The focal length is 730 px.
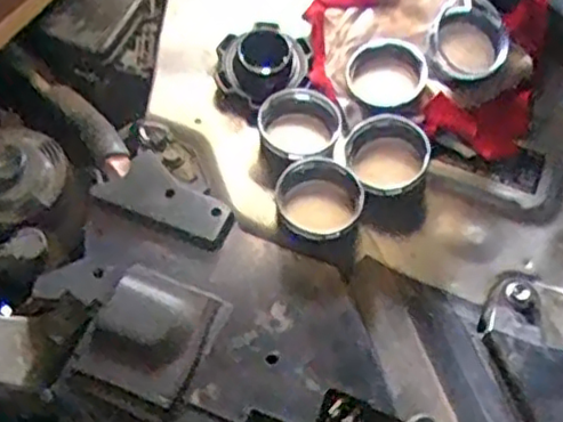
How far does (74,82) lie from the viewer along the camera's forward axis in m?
0.512

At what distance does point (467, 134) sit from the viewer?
46.4cm

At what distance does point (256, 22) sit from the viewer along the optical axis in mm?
511

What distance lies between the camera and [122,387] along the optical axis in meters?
0.369

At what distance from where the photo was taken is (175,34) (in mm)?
516

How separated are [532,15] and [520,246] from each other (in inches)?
6.69

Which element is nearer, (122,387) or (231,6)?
(122,387)

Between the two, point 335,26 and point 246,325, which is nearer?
point 246,325

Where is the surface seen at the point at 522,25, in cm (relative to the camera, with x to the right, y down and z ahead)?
(16.4, -12.6, 49.2)

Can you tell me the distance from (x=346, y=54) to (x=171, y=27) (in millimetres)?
125

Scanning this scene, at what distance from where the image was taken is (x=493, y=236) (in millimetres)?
436

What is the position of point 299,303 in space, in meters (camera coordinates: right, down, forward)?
(0.010, 0.051, 0.399)

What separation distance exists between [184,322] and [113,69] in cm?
22.6

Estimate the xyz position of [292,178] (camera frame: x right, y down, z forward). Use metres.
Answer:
(0.007, -0.020, 0.446)

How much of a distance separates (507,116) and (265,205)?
170 millimetres

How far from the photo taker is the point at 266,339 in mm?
389

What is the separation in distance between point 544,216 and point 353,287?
0.132 meters

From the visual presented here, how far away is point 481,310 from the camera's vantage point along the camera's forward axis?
408mm

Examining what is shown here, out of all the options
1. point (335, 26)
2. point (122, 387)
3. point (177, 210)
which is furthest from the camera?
point (335, 26)

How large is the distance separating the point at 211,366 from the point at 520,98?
26.3 centimetres

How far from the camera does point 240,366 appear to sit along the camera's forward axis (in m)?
0.380

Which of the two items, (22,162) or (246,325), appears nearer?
(246,325)

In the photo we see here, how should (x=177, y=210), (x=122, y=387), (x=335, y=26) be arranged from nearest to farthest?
(x=122, y=387) → (x=177, y=210) → (x=335, y=26)
